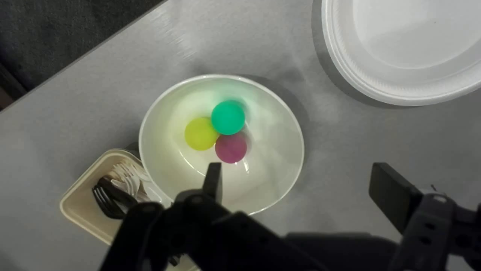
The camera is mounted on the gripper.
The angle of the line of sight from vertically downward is 27°.
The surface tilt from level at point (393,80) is 39°.
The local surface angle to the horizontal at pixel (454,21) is 1°.
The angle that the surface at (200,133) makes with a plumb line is 62°.
